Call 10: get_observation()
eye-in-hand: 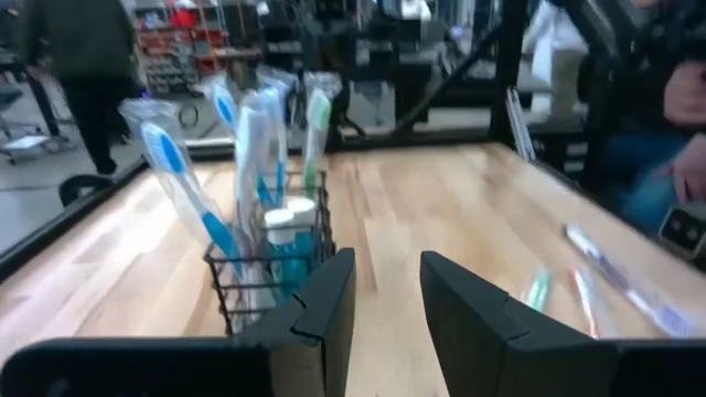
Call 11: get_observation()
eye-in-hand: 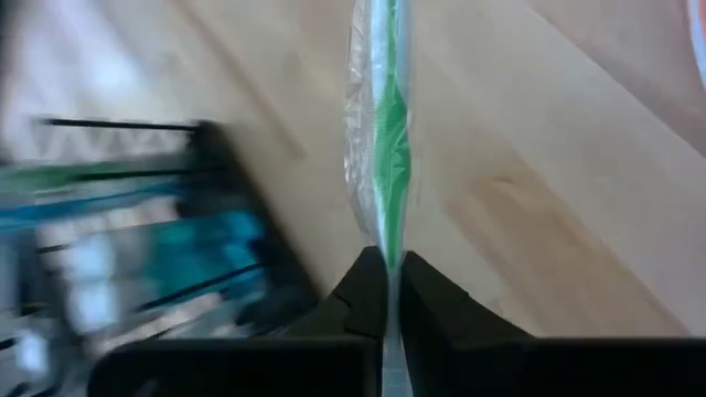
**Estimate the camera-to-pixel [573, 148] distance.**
17.7 cm

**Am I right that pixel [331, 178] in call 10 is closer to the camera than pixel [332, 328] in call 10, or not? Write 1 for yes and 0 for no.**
0

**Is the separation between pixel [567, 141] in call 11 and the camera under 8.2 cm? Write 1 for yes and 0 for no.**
0

